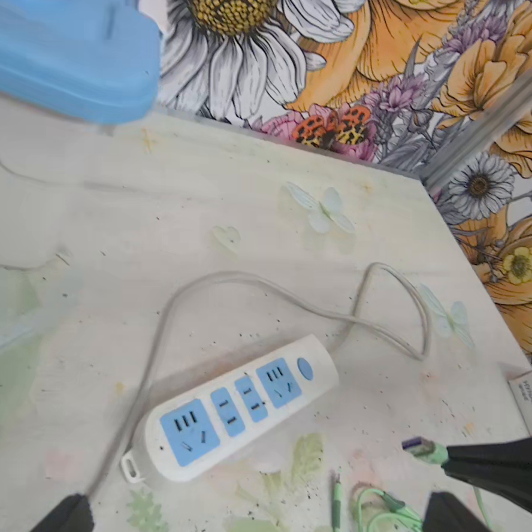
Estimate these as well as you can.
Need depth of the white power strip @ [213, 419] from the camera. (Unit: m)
0.29
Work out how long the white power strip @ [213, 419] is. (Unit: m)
0.20
